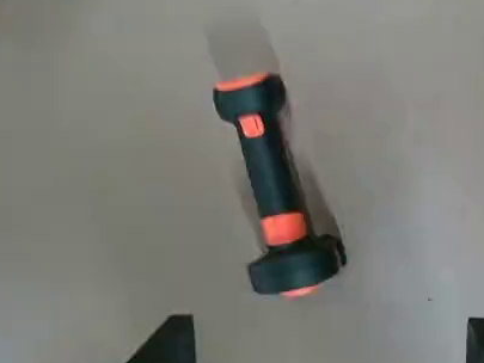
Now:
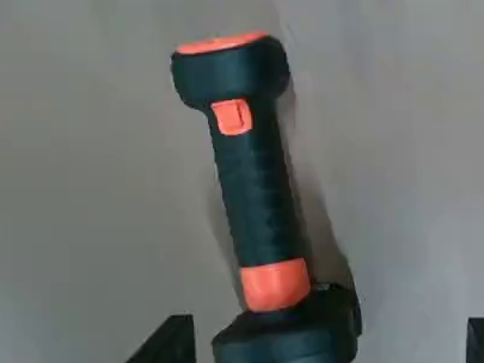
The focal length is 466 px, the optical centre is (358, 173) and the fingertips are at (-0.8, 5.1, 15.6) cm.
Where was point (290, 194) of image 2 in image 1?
[290, 173]
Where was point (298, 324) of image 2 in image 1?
[299, 250]
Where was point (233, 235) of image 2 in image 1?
[256, 198]
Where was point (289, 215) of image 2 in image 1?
[290, 186]
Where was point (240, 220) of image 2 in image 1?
[260, 187]
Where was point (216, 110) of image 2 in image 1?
[242, 122]
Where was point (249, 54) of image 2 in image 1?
[260, 87]
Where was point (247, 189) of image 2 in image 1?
[263, 169]
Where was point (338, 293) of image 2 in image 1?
[328, 238]
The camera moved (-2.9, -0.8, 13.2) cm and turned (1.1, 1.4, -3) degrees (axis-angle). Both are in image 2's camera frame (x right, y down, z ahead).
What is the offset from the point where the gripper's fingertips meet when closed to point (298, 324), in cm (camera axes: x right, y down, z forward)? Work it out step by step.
In image 1: (299, 250)
Lens distortion: small
With the camera's turn undone = (299, 250) rotated by (-1.1, -1.4, 3) degrees = (283, 256)
Shift in y = 256 − 324 = -68 px
Pixels from centre = 256 − 173 = 83 px
Depth = (focal length × move down − pixels from centre × move ahead) / shift = (466 × (-0.8) − 83 × 13.2) / (-68) = (-372.8 − 1095.6) / (-68) = -1468.4 / (-68) = 21.6 cm
Right of the camera = (x − centre x) × depth / focal length = (298 − 358) × 21.6 / 466 = -2.8 cm
Down from the camera = (y − centre y) × depth / focal length = (324 − 173) × 21.6 / 466 = 7.0 cm
Offset = (right, down, depth) − fingertips = (-2.8, 7.0, 21.6) − (-0.8, 5.1, 15.6) = (-2.0, 1.9, 6.0) cm
Is that point where the fingertips would close? no
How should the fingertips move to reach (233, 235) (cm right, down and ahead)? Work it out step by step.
In image 1: (256, 198)
Lens distortion: small
With the camera's turn undone = (256, 198) rotated by (-1.1, -1.4, 3) degrees = (242, 201)
Shift in y = 201 − 235 = -34 px
Pixels from centre = 201 − 173 = 28 px
Depth = (focal length × move down − pixels from centre × move ahead) / shift = (466 × (-0.8) − 28 × 13.2) / (-34) = (-372.8 − 369.6) / (-34) = -742.4 / (-34) = 21.8 cm
Right of the camera = (x − centre x) × depth / focal length = (233 − 358) × 21.8 / 466 = -5.8 cm
Down from the camera = (y − centre y) × depth / focal length = (235 − 173) × 21.8 / 466 = 2.9 cm
Offset = (right, down, depth) − fingertips = (-5.8, 2.9, 21.8) − (-0.8, 5.1, 15.6) = (-5.0, -2.2, 6.2) cm
Is that point where the fingertips would close? no
